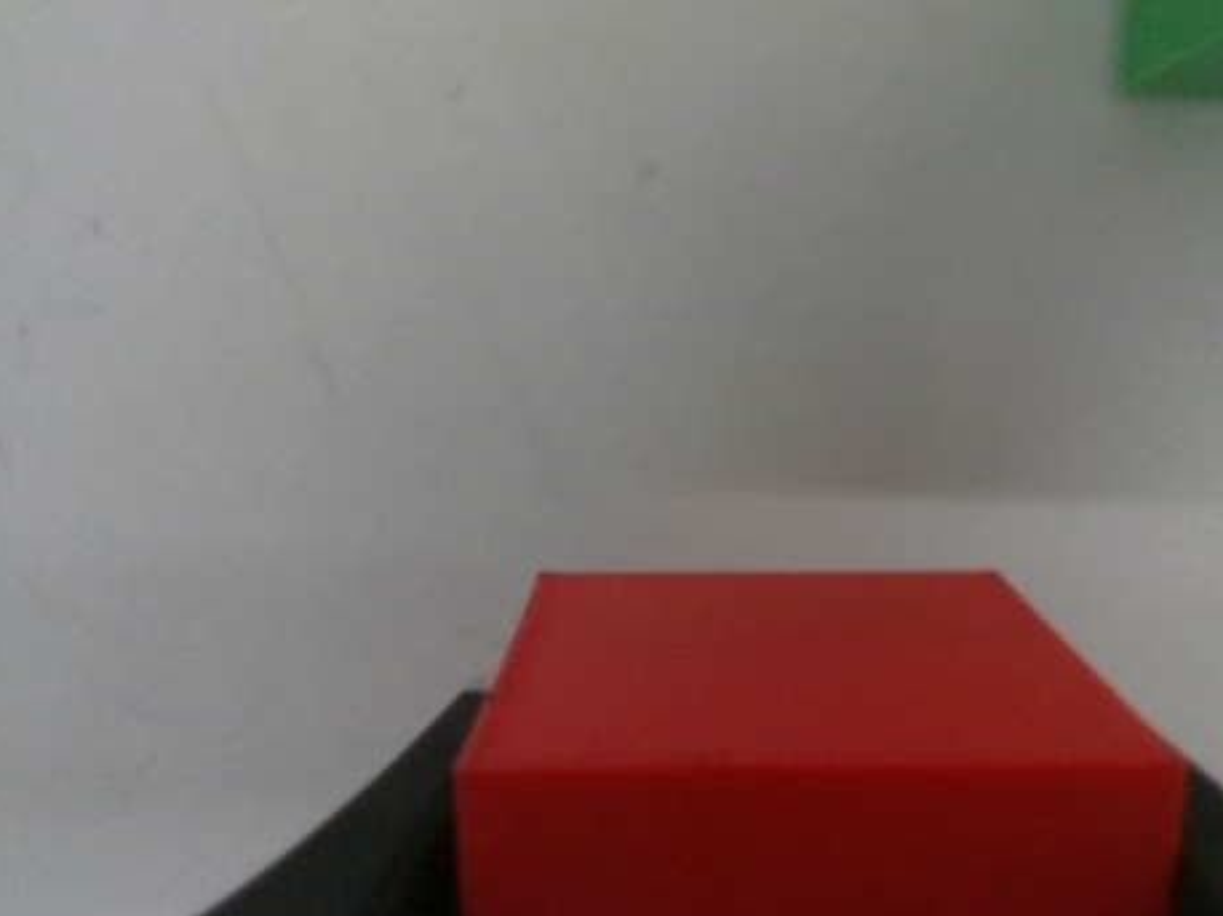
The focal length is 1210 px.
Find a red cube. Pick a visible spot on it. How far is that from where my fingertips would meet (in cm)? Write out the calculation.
Where the fingertips would meet: pixel (781, 800), depth ~ 11.9 cm
Red cube: pixel (805, 765), depth ~ 8.6 cm
Ahead = object depth - fingertip depth = 8.6 - 11.9 = -3.3 cm
Right of the fingertips ~ 0.0 cm
Down from the fingertips ~ -1.1 cm
Straight-line distance = sqrt(ahead**2 + right**2 + down**2) = sqrt((-3.3)**2 + 0.0**2 + (-1.1)**2) = 3.5 cm
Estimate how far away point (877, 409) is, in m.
0.184
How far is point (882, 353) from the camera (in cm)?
18.2
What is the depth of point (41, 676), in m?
0.189
